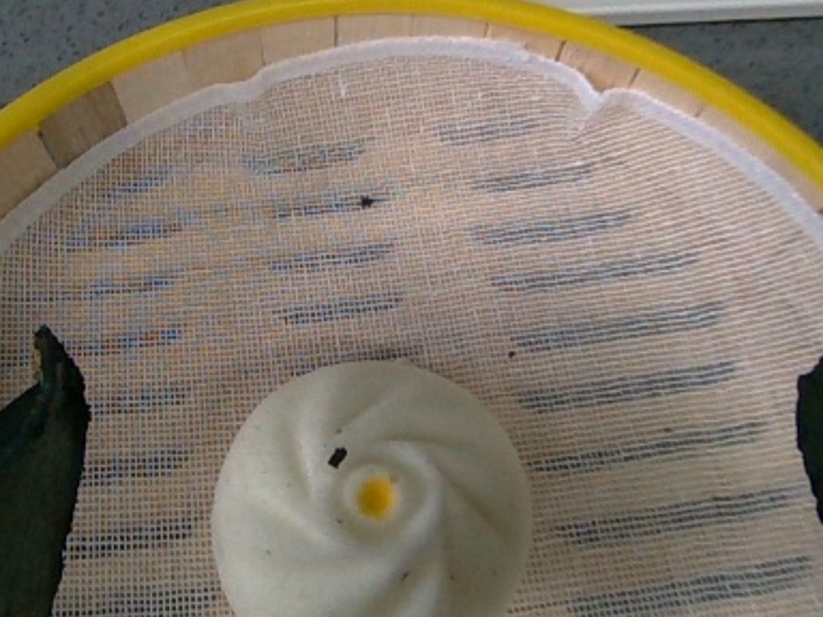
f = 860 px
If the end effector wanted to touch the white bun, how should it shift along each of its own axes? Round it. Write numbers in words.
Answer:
Left: one centimetre, down: four centimetres, forward: two centimetres.
